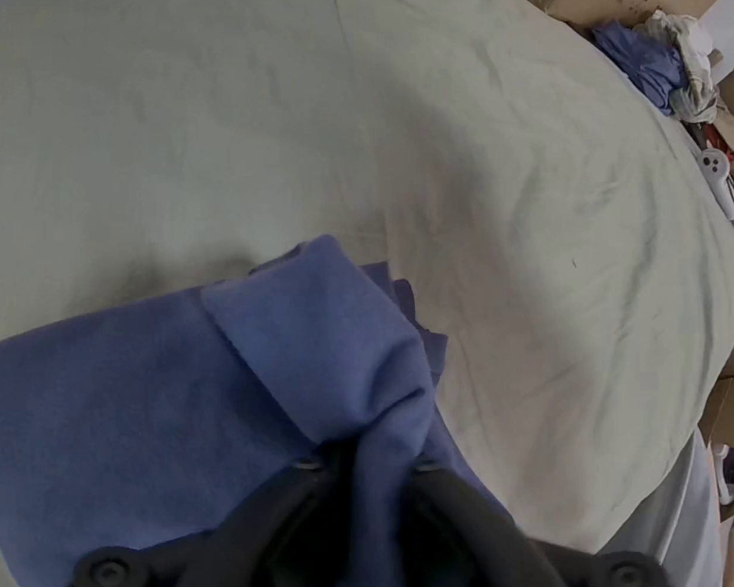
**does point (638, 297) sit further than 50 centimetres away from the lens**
no

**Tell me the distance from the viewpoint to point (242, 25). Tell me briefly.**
Measured from the camera, point (242, 25) is 21.2 centimetres away.

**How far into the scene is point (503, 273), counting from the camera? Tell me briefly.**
The camera sees point (503, 273) at a depth of 18.8 centimetres.

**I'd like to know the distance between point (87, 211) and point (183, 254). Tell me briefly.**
The straight-line distance between point (87, 211) and point (183, 254) is 7.4 centimetres.

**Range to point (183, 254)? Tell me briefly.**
The camera is separated from point (183, 254) by 15.1 centimetres.

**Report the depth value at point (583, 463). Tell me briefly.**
From the lens, point (583, 463) is about 16.4 centimetres away.

